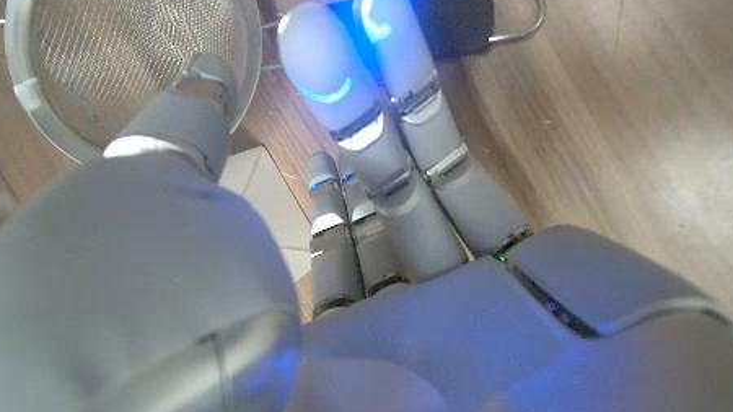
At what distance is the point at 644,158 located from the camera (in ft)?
0.508

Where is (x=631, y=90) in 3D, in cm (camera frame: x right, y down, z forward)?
(11.3, -4.5, 15.0)

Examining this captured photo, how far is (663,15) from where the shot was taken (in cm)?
13.7

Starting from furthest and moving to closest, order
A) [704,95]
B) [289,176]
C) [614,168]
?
[289,176], [614,168], [704,95]

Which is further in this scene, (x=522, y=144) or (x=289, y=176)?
(x=289, y=176)

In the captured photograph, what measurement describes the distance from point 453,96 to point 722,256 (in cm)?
13.6

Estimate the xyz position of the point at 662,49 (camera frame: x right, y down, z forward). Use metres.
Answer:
(0.120, -0.058, 0.141)

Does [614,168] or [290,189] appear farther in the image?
[290,189]

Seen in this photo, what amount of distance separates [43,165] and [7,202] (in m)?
0.121

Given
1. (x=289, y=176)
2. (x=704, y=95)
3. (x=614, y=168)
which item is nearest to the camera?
(x=704, y=95)

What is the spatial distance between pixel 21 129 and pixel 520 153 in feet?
1.822

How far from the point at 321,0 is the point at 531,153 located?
0.459 feet

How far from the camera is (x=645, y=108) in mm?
149

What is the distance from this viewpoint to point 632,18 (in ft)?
0.467

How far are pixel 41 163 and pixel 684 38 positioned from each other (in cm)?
59.8

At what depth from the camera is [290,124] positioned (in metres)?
0.246

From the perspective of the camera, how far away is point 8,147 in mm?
480

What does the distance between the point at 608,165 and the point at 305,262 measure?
18.2 centimetres

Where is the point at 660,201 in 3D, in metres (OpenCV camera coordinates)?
(0.131, -0.002, 0.156)

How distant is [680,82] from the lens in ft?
0.463

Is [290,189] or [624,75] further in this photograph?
[290,189]

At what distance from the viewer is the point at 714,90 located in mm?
137

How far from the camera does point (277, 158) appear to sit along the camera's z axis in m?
0.261
